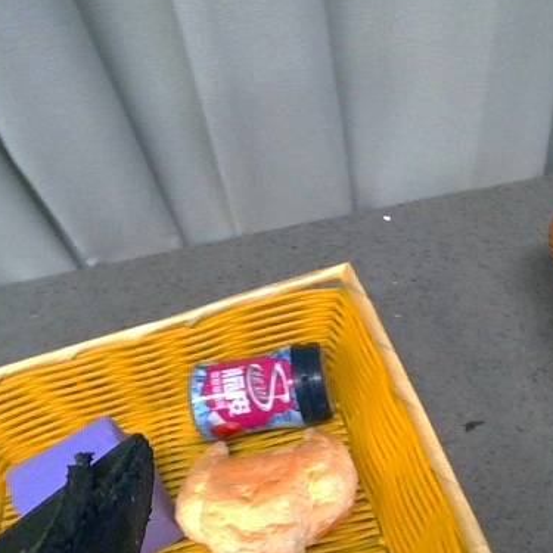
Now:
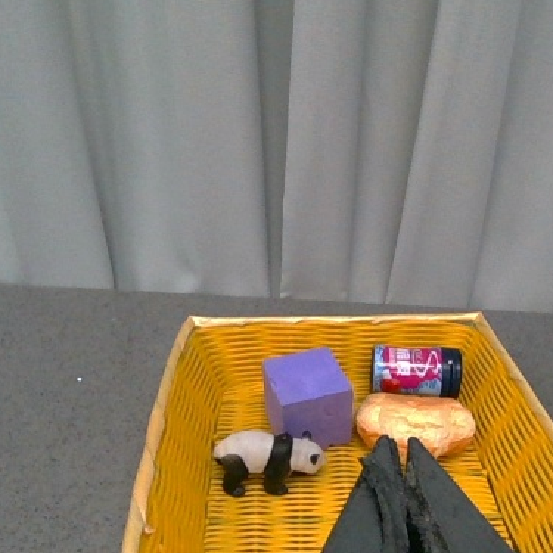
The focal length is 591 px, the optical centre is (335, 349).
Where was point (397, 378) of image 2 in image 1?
[233, 419]
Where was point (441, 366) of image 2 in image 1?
[293, 388]
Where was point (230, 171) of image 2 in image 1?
out of view
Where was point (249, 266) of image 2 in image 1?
[24, 239]
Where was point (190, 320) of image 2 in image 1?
out of view
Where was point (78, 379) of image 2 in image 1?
out of view
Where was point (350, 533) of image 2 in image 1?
on the gripper
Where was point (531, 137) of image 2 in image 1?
out of view
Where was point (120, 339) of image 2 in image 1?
out of view
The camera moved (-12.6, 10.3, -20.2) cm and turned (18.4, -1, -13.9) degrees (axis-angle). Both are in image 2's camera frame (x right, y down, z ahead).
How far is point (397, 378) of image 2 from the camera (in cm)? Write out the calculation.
In image 1: (233, 419)
Lens distortion: small
Without the rotation = (233, 419) rotated by (-18.4, 1, 13.9) degrees = (196, 595)
Parallax in y = 595 - 378 = 217 px
Pixels from centre = 595 - 349 = 246 px
Depth = (focal length * move down - pixels from centre * move ahead) / parallax = (591 * 10.3 - 246 * (-20.2)) / 217 = (6087.3 - (-4969.2)) / 217 = 11056.5 / 217 = 51.0 cm
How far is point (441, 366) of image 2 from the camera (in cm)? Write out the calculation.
In image 1: (293, 388)
Lens distortion: small
Without the rotation = (293, 388) rotated by (-18.4, 1, 13.9) degrees = (268, 576)
Parallax in y = 576 - 366 = 210 px
Pixels from centre = 576 - 349 = 227 px
Depth = (focal length * move down - pixels from centre * move ahead) / parallax = (591 * 10.3 - 227 * (-20.2)) / 210 = (6087.3 - (-4585.4)) / 210 = 10672.7 / 210 = 50.8 cm
